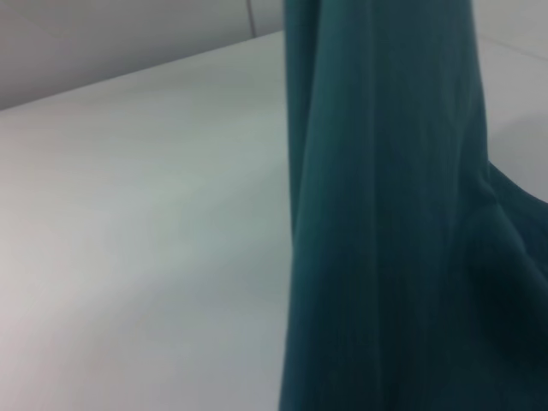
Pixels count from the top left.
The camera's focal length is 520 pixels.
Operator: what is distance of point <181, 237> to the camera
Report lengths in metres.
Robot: 0.338 metres
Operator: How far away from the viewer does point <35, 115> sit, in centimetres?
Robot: 54.2 centimetres
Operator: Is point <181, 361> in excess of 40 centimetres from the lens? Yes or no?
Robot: no
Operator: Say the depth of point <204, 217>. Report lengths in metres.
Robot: 0.353 metres
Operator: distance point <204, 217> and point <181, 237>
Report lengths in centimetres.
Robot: 2.4 centimetres
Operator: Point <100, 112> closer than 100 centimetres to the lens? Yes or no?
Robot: yes
